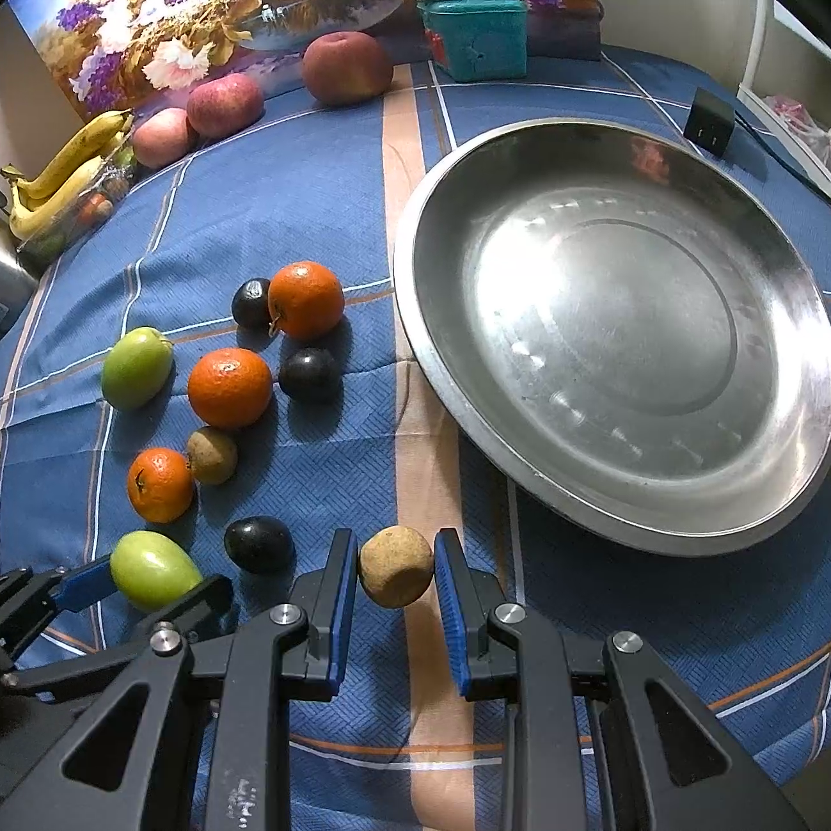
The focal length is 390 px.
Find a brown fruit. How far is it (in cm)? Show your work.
Position in the image: (396, 565)
Endpoints: (378, 531), (414, 602)
Span in the image = sqrt((414 - 378)^2 + (602 - 531)^2) = 80 px
Real span: about 2.3 cm
Depth = focal length * real span / span in the image = 390 * 2.3 / 80 = 11.2 cm
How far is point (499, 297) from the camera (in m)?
0.169
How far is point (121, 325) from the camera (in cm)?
22.8
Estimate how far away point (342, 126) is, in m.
0.230
